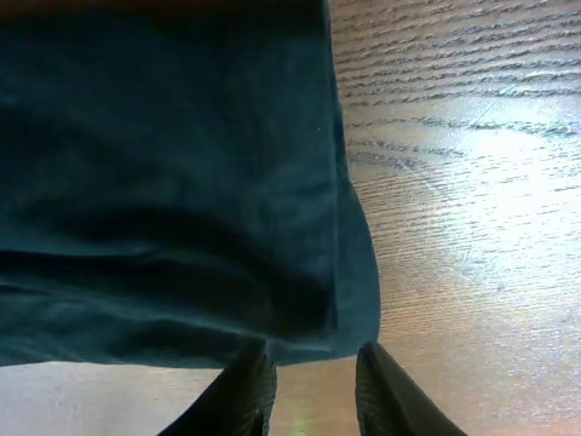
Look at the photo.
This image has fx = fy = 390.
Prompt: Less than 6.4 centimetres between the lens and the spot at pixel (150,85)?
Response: no

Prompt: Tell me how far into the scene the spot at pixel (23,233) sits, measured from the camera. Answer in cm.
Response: approx. 14.4 centimetres

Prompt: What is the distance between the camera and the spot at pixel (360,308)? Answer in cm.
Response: approx. 16.9 centimetres

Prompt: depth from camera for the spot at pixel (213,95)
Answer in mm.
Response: approx. 113 millimetres

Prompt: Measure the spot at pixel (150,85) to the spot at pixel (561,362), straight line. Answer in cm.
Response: approx. 23.2 centimetres

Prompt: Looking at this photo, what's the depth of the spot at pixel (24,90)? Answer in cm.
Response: approx. 11.7 centimetres

